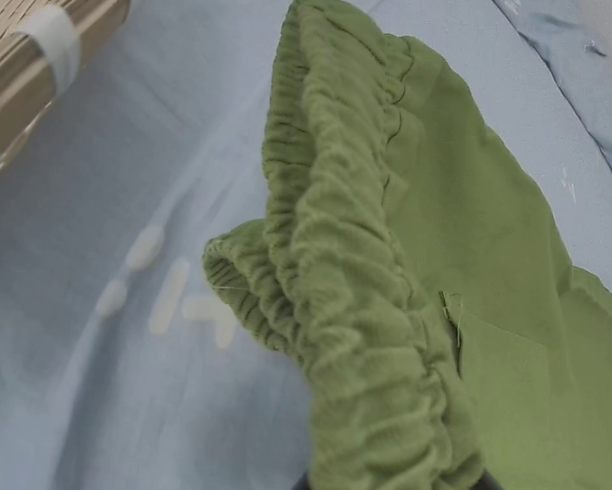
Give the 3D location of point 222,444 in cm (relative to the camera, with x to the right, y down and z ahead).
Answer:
(-3.3, 7.1, 11.4)

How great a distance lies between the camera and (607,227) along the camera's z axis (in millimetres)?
391

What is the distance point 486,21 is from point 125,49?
0.387 metres

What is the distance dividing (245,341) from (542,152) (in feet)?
1.177

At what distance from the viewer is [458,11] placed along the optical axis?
0.928 ft

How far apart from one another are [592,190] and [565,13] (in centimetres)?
31.7

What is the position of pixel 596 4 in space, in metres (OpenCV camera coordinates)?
(1.120, -1.031, 0.863)

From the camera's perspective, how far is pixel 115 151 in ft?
0.387

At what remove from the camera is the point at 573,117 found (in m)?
0.419

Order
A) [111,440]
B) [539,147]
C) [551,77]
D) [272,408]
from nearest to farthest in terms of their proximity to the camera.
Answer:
[111,440] < [272,408] < [539,147] < [551,77]

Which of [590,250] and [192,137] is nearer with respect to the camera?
[192,137]

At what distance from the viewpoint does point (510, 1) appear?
348mm

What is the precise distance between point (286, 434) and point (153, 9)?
7.47 inches

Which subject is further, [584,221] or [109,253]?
[584,221]

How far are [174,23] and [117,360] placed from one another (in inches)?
5.46

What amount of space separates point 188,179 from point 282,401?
3.63 inches

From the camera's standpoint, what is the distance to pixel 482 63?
10.95 inches

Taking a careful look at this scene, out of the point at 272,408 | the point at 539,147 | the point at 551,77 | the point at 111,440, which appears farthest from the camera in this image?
the point at 551,77

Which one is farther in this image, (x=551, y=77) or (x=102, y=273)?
(x=551, y=77)

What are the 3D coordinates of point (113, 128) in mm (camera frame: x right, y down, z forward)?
(-73, -42, 119)

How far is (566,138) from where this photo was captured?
368 millimetres

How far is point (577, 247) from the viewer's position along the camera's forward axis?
0.303 metres

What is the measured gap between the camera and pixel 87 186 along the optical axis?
0.111 m
